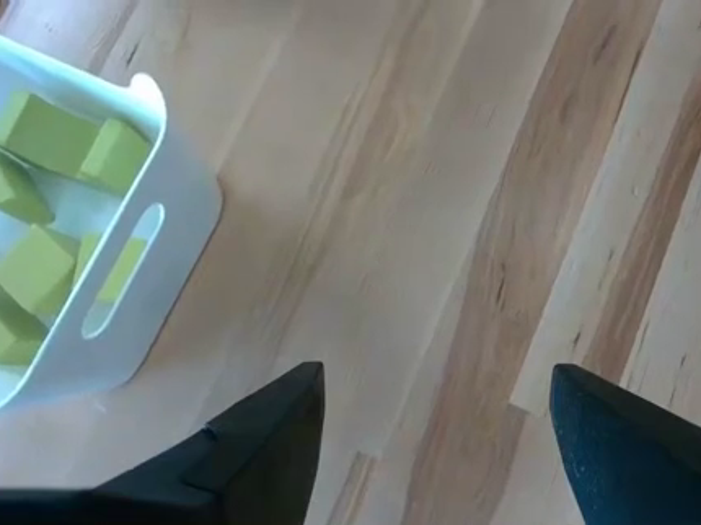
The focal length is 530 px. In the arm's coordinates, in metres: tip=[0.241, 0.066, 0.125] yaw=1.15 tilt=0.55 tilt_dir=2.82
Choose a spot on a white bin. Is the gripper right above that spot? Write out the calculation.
White bin: pixel (70, 310)
Going straight down, the gripper lands at: (439, 398)
Gap right in the image ≈ -0.127 m
Gap up in the image ≈ 0.030 m
Image right, in the arm's axes = (cos(yaw), sin(yaw)) = (cos(1.15), sin(1.15)) = (0.408, 0.913)
Image up, in the arm's axes = (-sin(yaw), cos(yaw)) = (-0.913, 0.408)
Move = gap right × image right + gap up × image up = -0.127 × (0.408, 0.913) + 0.030 × (-0.913, 0.408) = (-0.079, -0.104) m
New position = tip + move = (0.241, 0.066) + (-0.079, -0.104) = (0.162, -0.038) m
Distance to move = √((-0.079)² + (-0.104)²) = 0.131 m
Lined up (within 0.02 m)? 0.131 ≥ 0.02, so no
